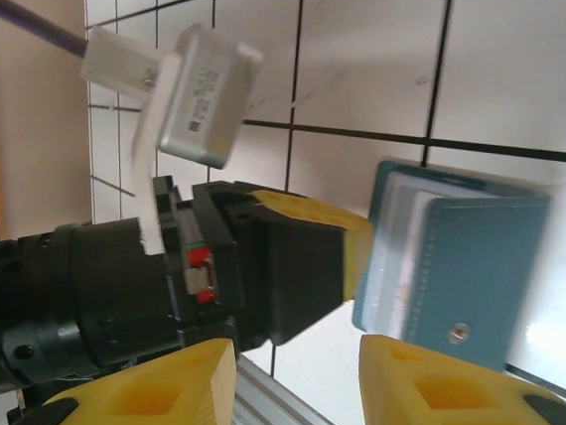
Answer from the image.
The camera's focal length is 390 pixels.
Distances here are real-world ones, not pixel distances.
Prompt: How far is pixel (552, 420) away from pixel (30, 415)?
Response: about 7.8 cm

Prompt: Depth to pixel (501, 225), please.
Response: about 15.7 cm

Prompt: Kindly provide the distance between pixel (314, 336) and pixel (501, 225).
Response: about 16.0 cm

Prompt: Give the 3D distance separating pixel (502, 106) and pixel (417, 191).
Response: about 5.3 cm

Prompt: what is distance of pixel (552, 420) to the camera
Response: about 5.5 cm

